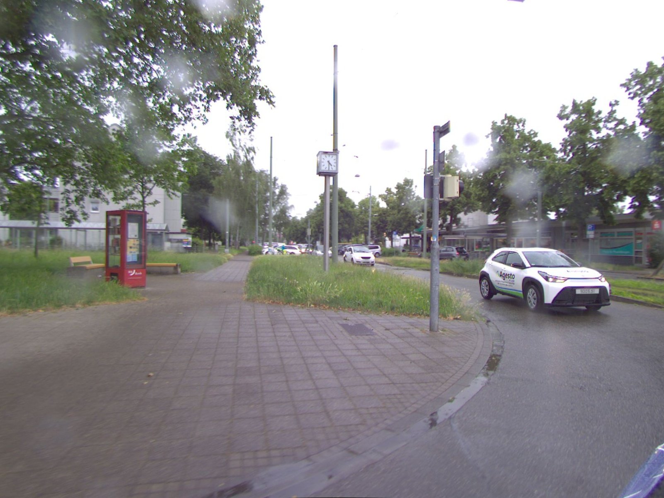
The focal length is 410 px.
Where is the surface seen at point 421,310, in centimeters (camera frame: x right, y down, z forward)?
(204, 134, 934)

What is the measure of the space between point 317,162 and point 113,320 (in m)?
10.5

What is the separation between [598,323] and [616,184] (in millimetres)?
21496

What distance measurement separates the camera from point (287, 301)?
10.0 metres

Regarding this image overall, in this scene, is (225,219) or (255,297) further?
(225,219)

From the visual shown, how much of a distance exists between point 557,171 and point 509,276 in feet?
65.5

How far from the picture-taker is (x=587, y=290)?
922 cm

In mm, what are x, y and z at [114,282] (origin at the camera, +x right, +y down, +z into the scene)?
(-5338, 799, 10227)

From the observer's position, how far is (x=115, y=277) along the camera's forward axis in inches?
418

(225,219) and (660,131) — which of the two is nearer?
(660,131)

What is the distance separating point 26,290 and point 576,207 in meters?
30.5

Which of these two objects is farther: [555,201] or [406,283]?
[555,201]

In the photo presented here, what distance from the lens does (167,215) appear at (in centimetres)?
5712

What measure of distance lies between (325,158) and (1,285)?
1047 centimetres

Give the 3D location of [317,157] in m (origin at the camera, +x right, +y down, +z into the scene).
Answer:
(-0.57, -3.50, 16.37)

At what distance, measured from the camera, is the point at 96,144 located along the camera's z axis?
17.7 meters

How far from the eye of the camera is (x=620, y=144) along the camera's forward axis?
24202 mm

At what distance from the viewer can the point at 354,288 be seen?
11.7 metres

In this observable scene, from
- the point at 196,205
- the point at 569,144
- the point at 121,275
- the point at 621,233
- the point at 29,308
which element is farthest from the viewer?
the point at 196,205

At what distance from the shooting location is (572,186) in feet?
90.3

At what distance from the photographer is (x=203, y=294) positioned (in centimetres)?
1129

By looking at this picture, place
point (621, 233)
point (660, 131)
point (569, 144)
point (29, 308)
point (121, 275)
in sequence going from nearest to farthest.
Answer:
1. point (29, 308)
2. point (121, 275)
3. point (660, 131)
4. point (569, 144)
5. point (621, 233)

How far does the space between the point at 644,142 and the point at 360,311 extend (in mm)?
22044
